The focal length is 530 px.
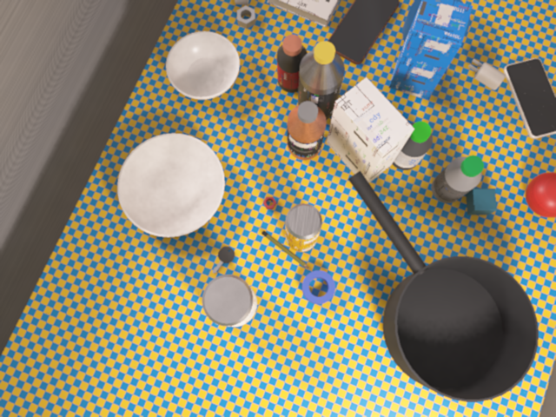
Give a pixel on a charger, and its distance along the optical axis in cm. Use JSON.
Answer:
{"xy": [488, 75], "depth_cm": 92.2}

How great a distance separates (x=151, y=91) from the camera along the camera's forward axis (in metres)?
0.96

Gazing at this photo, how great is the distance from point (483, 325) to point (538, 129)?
13.84 inches

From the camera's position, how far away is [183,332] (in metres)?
0.86

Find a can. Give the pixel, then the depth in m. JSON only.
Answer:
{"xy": [229, 301], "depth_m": 0.764}

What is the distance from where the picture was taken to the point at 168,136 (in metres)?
0.90

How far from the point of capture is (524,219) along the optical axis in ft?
2.94

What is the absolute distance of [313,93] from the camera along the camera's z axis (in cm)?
83.3

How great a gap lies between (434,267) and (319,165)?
255mm

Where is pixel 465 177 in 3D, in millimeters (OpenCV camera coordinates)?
(279, -46, 796)

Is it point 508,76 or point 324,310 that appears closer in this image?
point 324,310

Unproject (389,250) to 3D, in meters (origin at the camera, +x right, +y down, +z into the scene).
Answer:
(0.186, 0.070, 0.887)

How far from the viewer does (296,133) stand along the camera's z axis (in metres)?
0.82

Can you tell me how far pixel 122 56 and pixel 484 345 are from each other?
903mm

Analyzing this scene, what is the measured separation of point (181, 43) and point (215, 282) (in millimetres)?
438

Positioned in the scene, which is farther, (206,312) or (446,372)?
(446,372)

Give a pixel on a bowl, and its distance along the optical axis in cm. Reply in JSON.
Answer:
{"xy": [202, 65], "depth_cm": 96.2}

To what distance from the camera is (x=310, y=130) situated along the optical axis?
0.81 metres

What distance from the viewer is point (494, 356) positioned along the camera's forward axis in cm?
84.4

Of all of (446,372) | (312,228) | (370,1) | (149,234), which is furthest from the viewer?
(370,1)

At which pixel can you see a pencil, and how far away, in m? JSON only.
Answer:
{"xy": [284, 248], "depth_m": 0.883}
